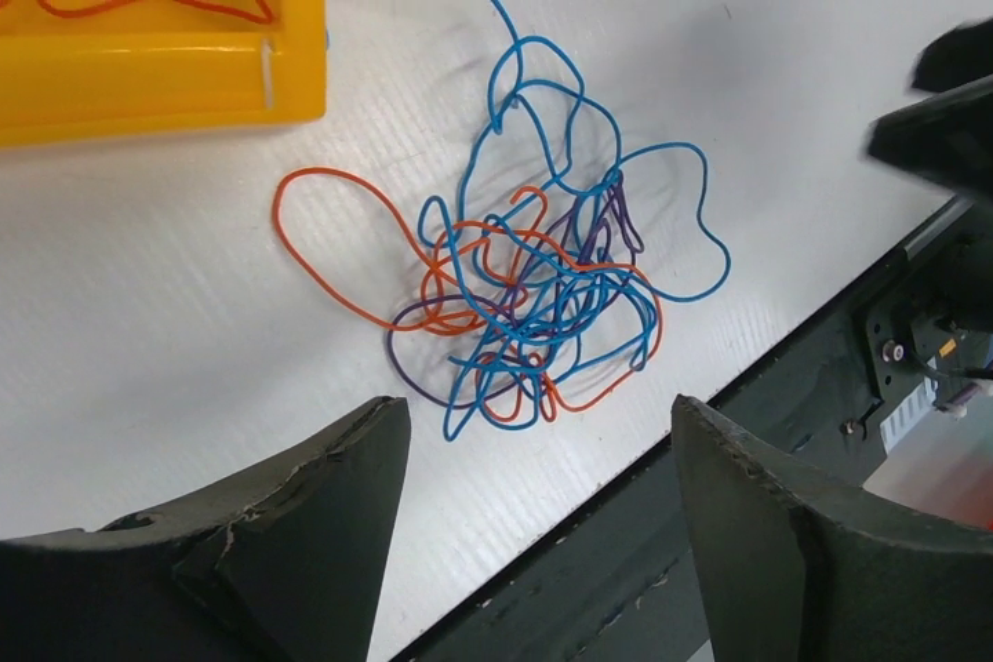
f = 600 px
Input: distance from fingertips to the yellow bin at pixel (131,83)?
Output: approximately 126mm
